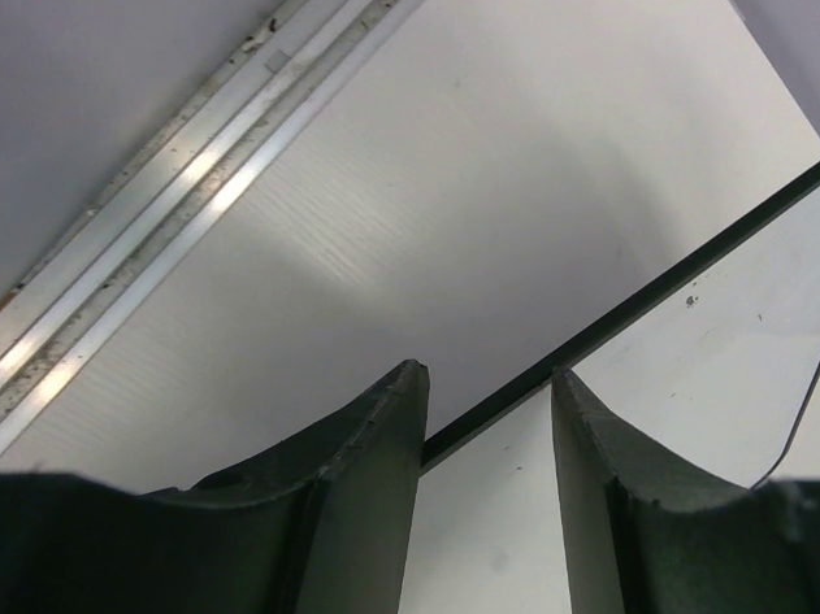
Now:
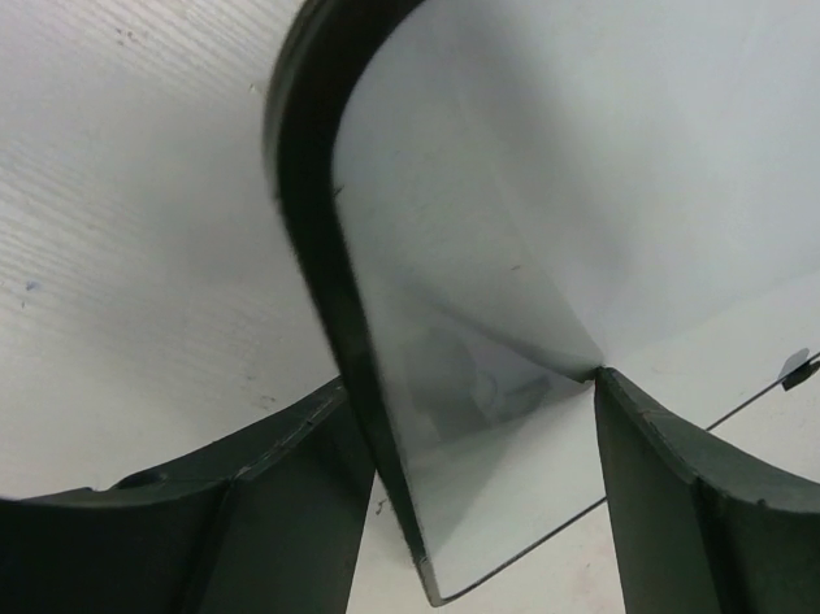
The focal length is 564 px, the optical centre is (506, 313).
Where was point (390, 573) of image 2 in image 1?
out of view
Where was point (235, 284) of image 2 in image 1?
out of view
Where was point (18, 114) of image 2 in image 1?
out of view
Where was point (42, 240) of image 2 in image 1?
out of view
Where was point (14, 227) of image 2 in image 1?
out of view
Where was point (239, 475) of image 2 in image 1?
on the gripper
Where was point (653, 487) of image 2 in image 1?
on the gripper
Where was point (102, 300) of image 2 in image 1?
out of view
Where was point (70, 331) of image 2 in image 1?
out of view
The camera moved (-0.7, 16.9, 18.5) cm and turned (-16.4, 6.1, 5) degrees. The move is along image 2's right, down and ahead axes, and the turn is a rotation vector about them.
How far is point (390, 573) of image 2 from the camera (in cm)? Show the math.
Match in image 1: out of view, so can't triangulate
Depth ≈ 28.9 cm
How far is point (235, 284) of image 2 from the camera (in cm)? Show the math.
Match in image 1: out of view, so can't triangulate
Depth ≈ 20.8 cm
